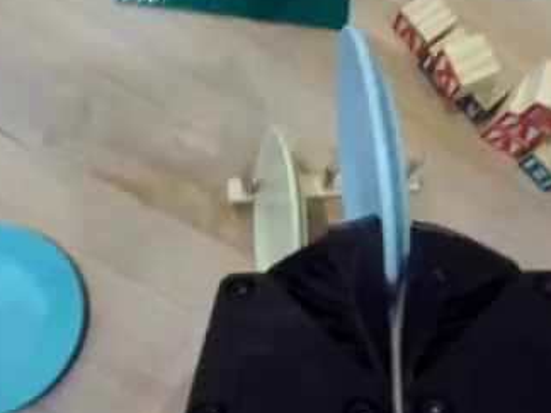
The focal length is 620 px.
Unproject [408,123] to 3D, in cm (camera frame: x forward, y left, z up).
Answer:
(43.3, -9.5, 6.0)

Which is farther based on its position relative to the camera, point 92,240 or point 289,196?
point 92,240

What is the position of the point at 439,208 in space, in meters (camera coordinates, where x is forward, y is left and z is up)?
(0.421, -0.114, -0.001)

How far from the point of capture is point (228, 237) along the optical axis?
417 millimetres

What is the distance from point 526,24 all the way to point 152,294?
33.3 cm

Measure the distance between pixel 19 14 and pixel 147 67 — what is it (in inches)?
3.47

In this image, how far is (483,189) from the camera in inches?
16.71

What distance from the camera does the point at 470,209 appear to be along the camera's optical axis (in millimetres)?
422

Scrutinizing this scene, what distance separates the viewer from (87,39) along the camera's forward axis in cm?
44.2

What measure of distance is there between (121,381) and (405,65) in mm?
281

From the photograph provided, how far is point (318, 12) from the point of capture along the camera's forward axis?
446 millimetres

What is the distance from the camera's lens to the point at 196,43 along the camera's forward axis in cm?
44.3

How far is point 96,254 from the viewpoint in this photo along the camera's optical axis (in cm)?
41.4

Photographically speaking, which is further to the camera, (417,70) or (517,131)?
(417,70)

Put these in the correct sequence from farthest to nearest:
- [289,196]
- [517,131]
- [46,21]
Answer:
[46,21] → [517,131] → [289,196]

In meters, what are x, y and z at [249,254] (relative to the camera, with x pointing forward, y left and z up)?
(0.415, 0.016, -0.031)

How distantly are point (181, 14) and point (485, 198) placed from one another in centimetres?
24.8

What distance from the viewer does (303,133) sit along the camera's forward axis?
16.95 inches

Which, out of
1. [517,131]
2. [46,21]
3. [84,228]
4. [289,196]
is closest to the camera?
[289,196]

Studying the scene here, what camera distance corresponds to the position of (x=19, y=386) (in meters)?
0.39

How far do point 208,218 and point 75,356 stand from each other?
112 mm

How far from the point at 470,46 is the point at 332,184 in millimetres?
127

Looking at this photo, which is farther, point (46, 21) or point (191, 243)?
point (46, 21)
